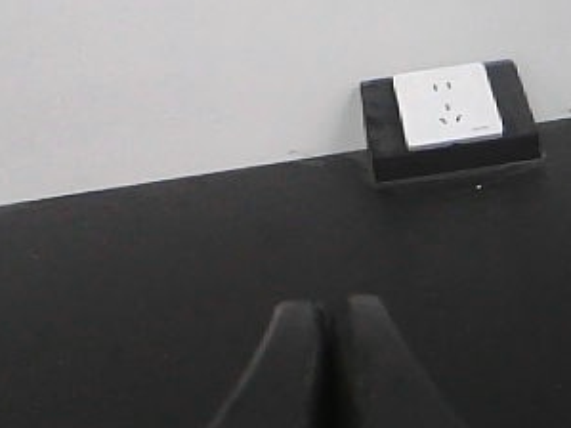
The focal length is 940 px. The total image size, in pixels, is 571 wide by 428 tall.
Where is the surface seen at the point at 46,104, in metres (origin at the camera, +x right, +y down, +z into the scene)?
(-0.219, -0.102, 0.870)

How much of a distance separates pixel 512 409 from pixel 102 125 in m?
0.51

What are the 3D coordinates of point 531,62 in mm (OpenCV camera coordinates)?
(231, -142, 861)

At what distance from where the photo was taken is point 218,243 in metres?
0.75

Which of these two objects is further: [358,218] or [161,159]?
[161,159]

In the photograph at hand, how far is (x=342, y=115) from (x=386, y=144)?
0.09m

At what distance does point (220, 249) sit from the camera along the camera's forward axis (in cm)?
74.0

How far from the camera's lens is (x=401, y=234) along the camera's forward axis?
0.71m

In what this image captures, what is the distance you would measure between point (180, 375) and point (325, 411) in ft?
1.62

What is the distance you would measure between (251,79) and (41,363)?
0.35 meters

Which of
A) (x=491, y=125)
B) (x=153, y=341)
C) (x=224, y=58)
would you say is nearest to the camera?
(x=153, y=341)

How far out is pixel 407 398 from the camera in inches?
3.63

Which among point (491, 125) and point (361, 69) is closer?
point (491, 125)

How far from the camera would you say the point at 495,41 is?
2.796ft

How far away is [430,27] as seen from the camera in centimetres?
84.5

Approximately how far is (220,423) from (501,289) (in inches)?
21.64

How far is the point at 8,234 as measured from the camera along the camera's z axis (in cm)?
83.6

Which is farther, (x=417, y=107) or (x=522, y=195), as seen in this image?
(x=417, y=107)

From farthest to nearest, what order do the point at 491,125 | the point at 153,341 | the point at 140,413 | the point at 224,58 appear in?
the point at 224,58 > the point at 491,125 > the point at 153,341 > the point at 140,413

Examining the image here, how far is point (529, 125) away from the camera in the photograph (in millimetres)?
801

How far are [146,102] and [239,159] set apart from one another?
10.3 cm

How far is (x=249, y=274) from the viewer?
27.36 inches

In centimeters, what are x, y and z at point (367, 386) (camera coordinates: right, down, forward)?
(0.8, 1.7, 9.4)
